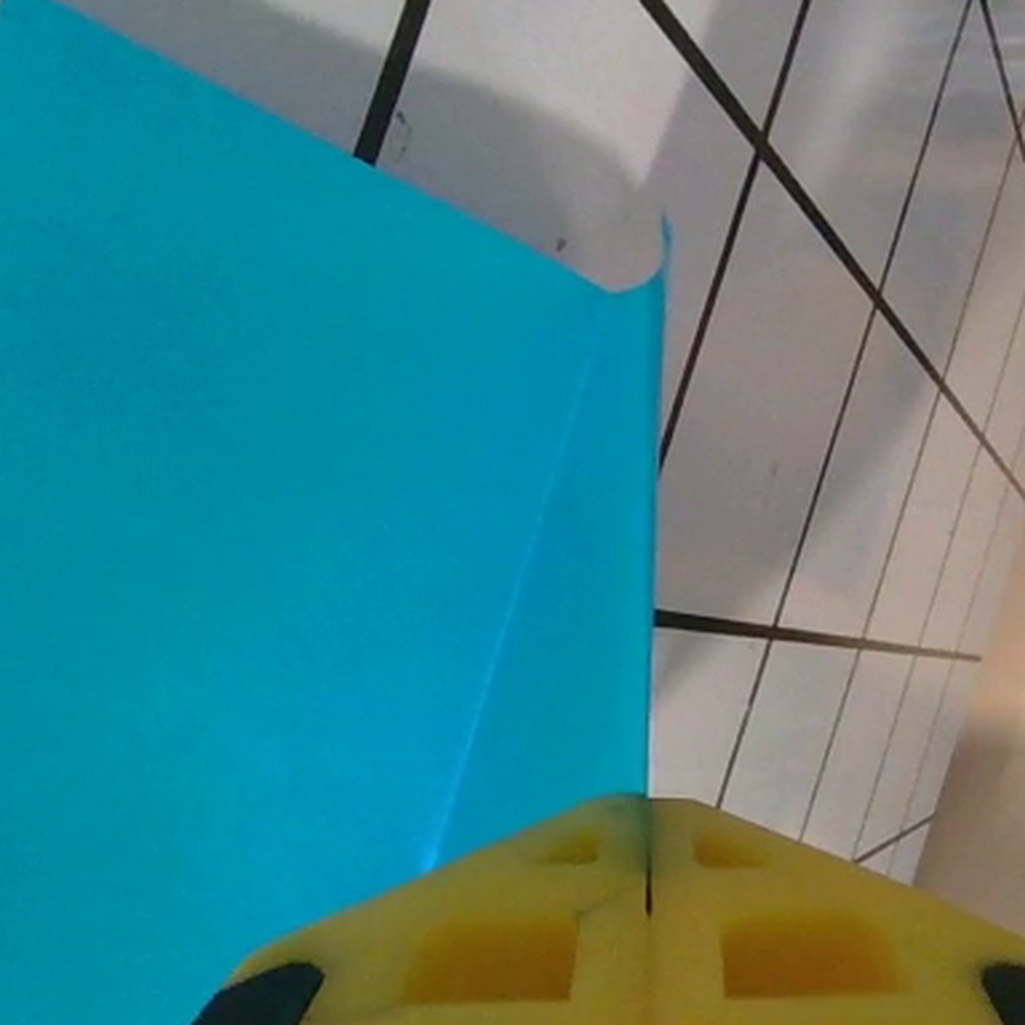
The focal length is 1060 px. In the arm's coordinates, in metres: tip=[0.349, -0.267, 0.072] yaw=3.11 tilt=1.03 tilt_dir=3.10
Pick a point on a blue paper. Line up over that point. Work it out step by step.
Blue paper: at (241, 588)
Spot straight below the gripper: (185, 639)
Gap right in the image ≈ 0.008 m
Gap up in the image ≈ 0.002 m
Image right, in the arm's axes = (cos(yaw), sin(yaw)) = (cos(3.11), sin(3.11)) = (-1.000, 0.032)
Image up, in the arm's axes = (-sin(yaw), cos(yaw)) = (-0.032, -1.000)
Move = gap right × image right + gap up × image up = 0.008 × (-1.000, 0.032) + 0.002 × (-0.032, -1.000) = (-0.008, -0.002) m
Target = tip + move = (0.349, -0.267) + (-0.008, -0.002) = (0.341, -0.269) m
Length of the move = √((-0.008)² + (-0.002)²) = 0.008 m
Lined up to begin with (within 0.02 m)? 0.008 < 0.02, so yes
